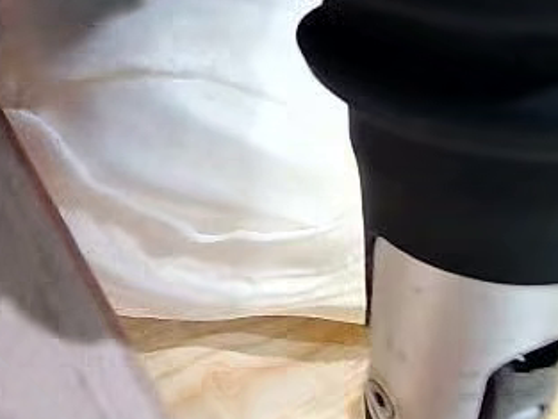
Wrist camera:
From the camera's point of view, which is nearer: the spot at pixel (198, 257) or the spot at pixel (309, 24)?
Depth-wise, of the spot at pixel (198, 257) and the spot at pixel (309, 24), the nearer is the spot at pixel (309, 24).

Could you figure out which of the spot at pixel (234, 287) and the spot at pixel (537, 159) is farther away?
For the spot at pixel (234, 287) versus the spot at pixel (537, 159), the deeper object is the spot at pixel (234, 287).

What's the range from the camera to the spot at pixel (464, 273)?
Looking through the camera, the spot at pixel (464, 273) is about 0.07m away.

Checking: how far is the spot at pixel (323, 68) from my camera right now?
The spot at pixel (323, 68) appears at a camera distance of 0.06m.

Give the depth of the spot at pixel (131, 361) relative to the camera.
Seen from the camera, the spot at pixel (131, 361) lies at a depth of 0.06m.

